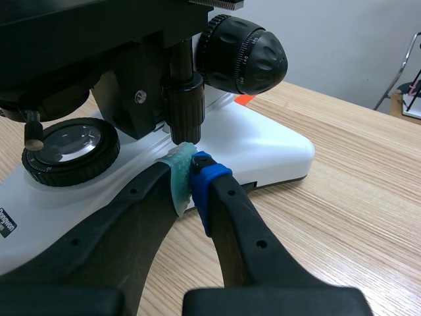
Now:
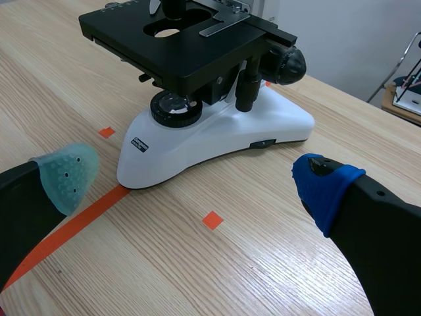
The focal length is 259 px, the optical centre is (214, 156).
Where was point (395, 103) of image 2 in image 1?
[406, 112]
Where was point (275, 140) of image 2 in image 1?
[255, 183]
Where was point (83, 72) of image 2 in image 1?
out of view
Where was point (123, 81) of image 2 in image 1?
hidden
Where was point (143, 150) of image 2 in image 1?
[7, 233]
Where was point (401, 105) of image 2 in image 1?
[414, 114]
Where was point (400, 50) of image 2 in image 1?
[400, 55]
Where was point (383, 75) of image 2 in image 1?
[385, 83]
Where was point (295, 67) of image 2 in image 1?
[267, 60]
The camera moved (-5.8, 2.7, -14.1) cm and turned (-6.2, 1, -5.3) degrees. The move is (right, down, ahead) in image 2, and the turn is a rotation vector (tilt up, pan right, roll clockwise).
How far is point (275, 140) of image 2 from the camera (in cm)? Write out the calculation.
Same point in image 1: (255, 183)
Lens distortion: small
Without the rotation = (255, 183) rotated by (6.2, -1, 5.3) degrees = (249, 158)
Shift in x = 249 − 275 = -26 px
Pixels from centre = 249 − 214 = 35 px
Depth = (focal length × move right − pixels from centre × move ahead) / shift = (259 × (-5.8) − 35 × (-14.1)) / (-26) = (-1502.2 − (-493.5)) / (-26) = -1008.7 / (-26) = 38.8 cm
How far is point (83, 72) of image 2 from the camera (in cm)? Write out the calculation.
Same point in image 1: out of view, so can't triangulate
Estimated depth ≈ 49.1 cm
